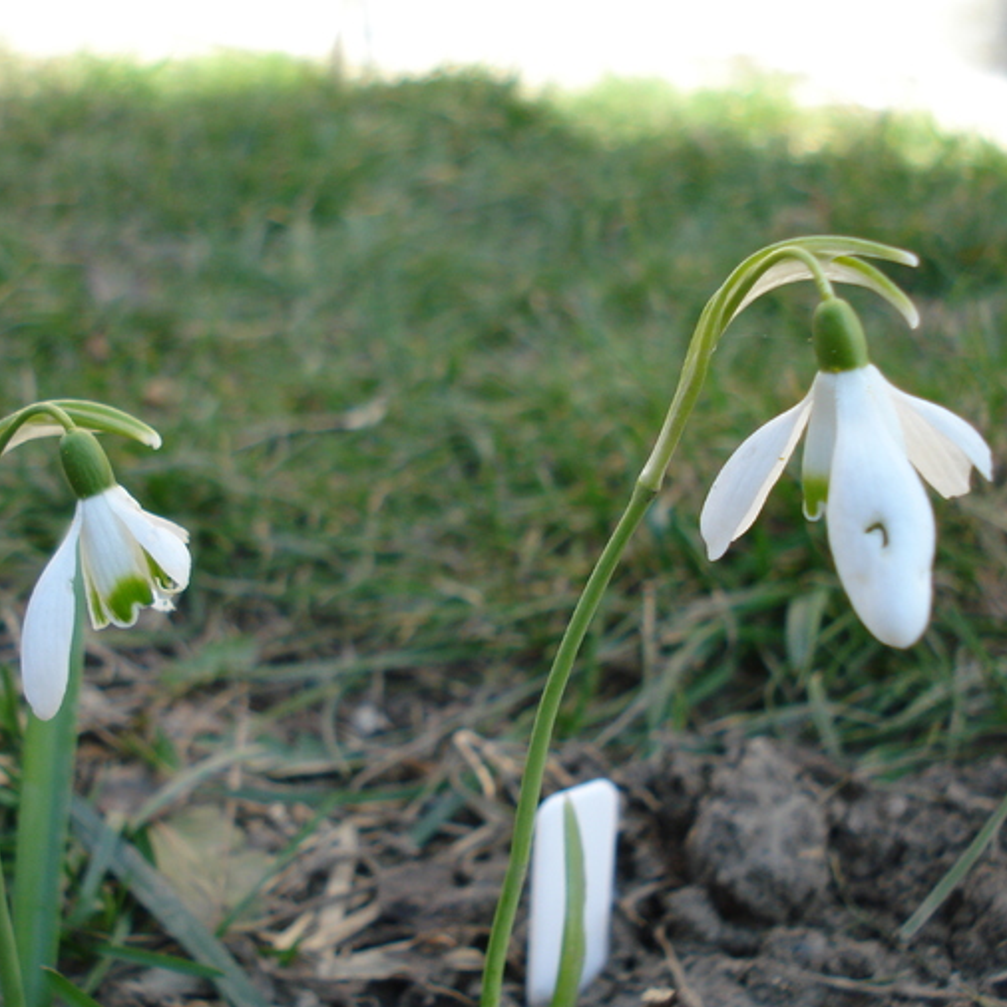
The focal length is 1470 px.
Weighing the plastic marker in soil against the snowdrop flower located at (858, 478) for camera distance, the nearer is the snowdrop flower.
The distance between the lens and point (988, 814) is 0.195 m.
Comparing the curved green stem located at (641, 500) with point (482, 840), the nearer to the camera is the curved green stem located at (641, 500).
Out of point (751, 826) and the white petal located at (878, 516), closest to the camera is the white petal located at (878, 516).
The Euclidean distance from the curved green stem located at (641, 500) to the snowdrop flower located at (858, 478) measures 0.021 m.
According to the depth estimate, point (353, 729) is 0.249 m from the camera.
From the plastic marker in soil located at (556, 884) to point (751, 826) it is 0.033 m.
